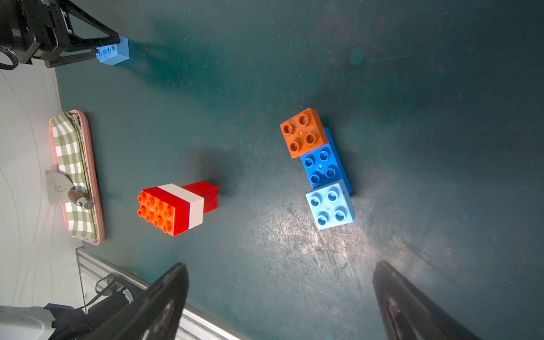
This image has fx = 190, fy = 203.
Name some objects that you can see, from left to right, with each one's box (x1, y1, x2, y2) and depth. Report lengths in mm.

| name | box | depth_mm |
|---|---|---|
| green checkered pencil case | [49, 110, 105, 245] | 450 |
| orange toy brick | [137, 187, 190, 236] | 205 |
| red toy brick | [181, 181, 218, 214] | 261 |
| orange toy brick | [281, 108, 328, 158] | 168 |

